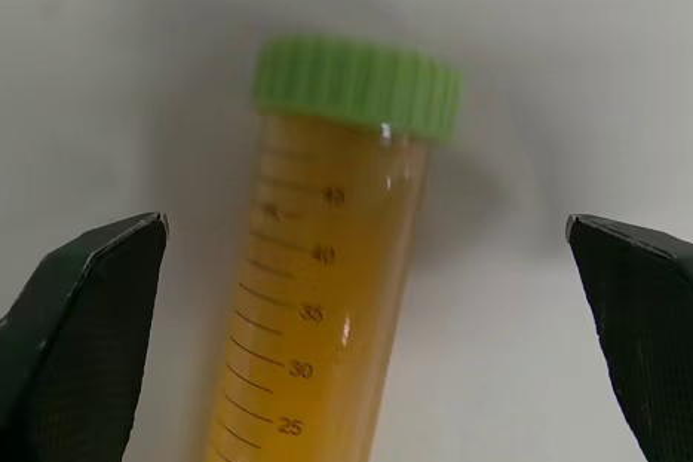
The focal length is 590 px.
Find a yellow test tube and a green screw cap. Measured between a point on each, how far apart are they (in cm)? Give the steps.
Yellow test tube: pixel (355, 112), depth ≈ 9.5 cm
Green screw cap: pixel (339, 79), depth ≈ 9.5 cm
Difference in the image plane ≈ 0.6 cm
Depth difference = 9.5 − 9.5 = 0.0 cm
Total distance = √(difference in the image plane² + depth difference²) = √(0.6² + 0.0²) = 0.6 cm
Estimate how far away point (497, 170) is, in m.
0.12
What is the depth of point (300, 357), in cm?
9.5
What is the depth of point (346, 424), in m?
0.10
